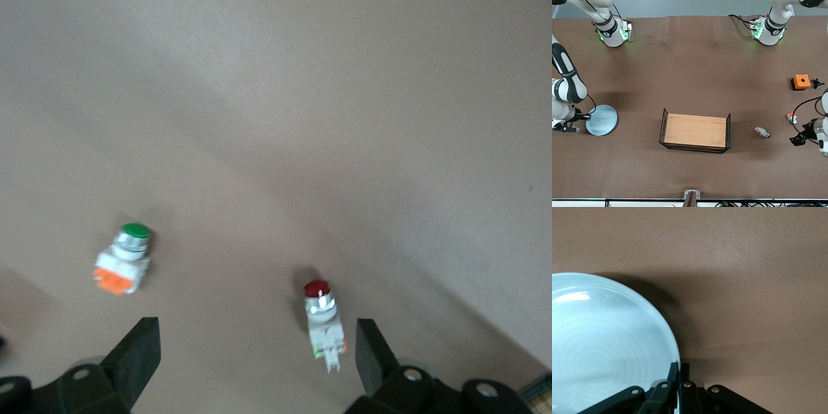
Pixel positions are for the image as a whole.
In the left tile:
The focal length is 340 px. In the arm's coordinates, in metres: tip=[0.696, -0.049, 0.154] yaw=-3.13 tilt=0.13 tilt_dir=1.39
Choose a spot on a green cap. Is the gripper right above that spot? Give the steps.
Green cap: at (136, 230)
Going straight down, the gripper lands at: (272, 239)
Gap right in the picture ~ -0.126 m
Gap up in the picture ~ 0.013 m
Picture right, in the arm's axes = (cos(yaw), sin(yaw)) = (cos(-3.13), sin(-3.13)) = (-1.000, -0.012)
Picture up, in the arm's axes = (-sin(yaw), cos(yaw)) = (0.012, -1.000)
Move = gap right * picture right + gap up * picture up = -0.126 * (-1.000, -0.012) + 0.013 * (0.012, -1.000) = (0.126, -0.011) m
New position = tip + move = (0.696, -0.049) + (0.126, -0.011) = (0.822, -0.060) m
Distance to move = sqrt(0.126**2 + (-0.011)**2) = 0.126 m
Lined up (within 0.02 m)? 0.126 >= 0.02, so no
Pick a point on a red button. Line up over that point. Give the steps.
Red button: at (322, 321)
Going straight down, the gripper lands at: (272, 239)
Gap right in the picture ~ 0.046 m
Gap up in the picture ~ -0.072 m
Picture right, in the arm's axes = (cos(yaw), sin(yaw)) = (cos(-3.13), sin(-3.13)) = (-1.000, -0.012)
Picture up, in the arm's axes = (-sin(yaw), cos(yaw)) = (0.012, -1.000)
Move = gap right * picture right + gap up * picture up = 0.046 * (-1.000, -0.012) + (-0.072) * (0.012, -1.000) = (-0.047, 0.071) m
New position = tip + move = (0.696, -0.049) + (-0.047, 0.071) = (0.649, 0.022) m
Distance to move = sqrt((-0.047)**2 + 0.071**2) = 0.085 m
Lined up before moving (within 0.02 m)? 0.085 >= 0.02, so no
